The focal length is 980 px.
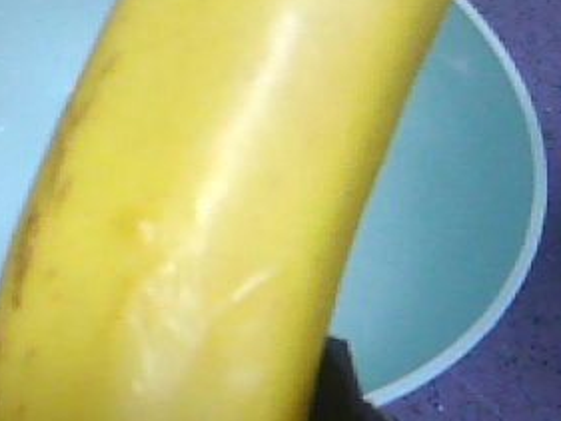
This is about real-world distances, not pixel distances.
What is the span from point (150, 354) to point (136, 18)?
39 mm

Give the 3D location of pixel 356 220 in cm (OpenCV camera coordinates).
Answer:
(0.9, 0.1, 11.6)

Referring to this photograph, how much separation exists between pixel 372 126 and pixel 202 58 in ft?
0.070

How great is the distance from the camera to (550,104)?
43.7 cm

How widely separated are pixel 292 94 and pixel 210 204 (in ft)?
0.051

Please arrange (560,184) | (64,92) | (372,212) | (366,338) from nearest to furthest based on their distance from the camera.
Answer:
(366,338), (372,212), (64,92), (560,184)

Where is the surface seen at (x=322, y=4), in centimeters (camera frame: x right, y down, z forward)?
(0.4, -2.3, 11.0)

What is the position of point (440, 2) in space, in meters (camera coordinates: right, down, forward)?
(0.019, -0.025, 0.121)

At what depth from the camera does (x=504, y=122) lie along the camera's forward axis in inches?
11.31

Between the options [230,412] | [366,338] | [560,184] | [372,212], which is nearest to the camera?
[230,412]

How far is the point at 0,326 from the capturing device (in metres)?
0.105

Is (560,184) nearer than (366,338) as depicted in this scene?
No

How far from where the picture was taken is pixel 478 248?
0.273 meters

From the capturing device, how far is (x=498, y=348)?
0.355m

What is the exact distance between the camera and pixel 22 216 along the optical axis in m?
0.111

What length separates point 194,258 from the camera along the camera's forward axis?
10.1 centimetres

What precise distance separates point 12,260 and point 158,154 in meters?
0.021

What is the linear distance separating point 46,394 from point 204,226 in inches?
0.94

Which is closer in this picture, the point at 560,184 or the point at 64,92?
the point at 64,92

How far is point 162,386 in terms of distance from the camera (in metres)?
0.098

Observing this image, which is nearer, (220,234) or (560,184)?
(220,234)

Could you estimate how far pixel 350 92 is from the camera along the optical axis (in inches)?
4.37

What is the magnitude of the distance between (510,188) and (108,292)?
192 mm
